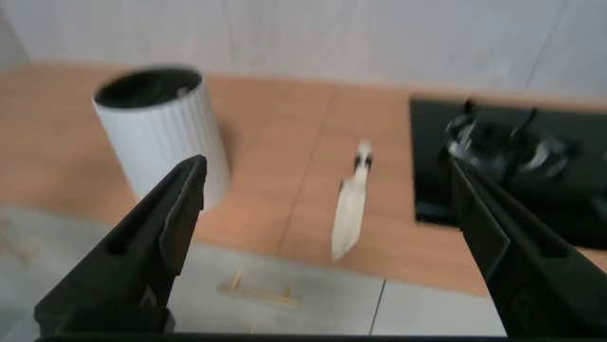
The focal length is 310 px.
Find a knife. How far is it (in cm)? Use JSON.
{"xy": [350, 203], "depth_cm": 49.7}
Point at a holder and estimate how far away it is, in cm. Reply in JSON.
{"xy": [163, 127], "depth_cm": 38.4}
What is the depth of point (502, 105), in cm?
74.6
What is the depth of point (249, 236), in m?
0.47
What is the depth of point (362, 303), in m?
0.40
